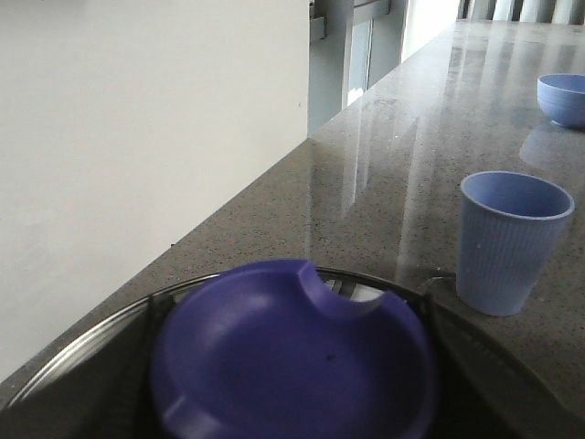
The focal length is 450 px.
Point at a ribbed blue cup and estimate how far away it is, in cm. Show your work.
Location: (507, 241)
Opposite edges: (511, 316), (519, 173)
Apparent size = sqrt((519 - 511)**2 + (316 - 173)**2) = 143 px
Physical size ~ 12.0 cm
Depth = focal length * physical size / apparent size = 450 * 12.0 / 143 = 37.8 cm
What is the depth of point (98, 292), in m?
0.391
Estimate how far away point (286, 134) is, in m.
0.694
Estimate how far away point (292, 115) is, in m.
0.701
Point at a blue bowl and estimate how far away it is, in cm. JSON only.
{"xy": [562, 96], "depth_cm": 76.5}
